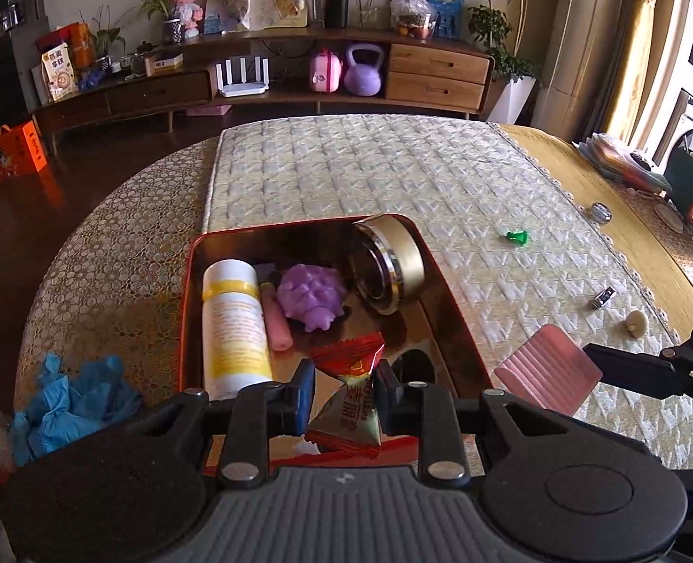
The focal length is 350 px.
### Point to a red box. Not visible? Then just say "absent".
(188, 300)

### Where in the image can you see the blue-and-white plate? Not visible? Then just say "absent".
absent

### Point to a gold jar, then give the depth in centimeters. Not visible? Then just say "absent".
(385, 262), 24 cm

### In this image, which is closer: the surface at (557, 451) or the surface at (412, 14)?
the surface at (557, 451)

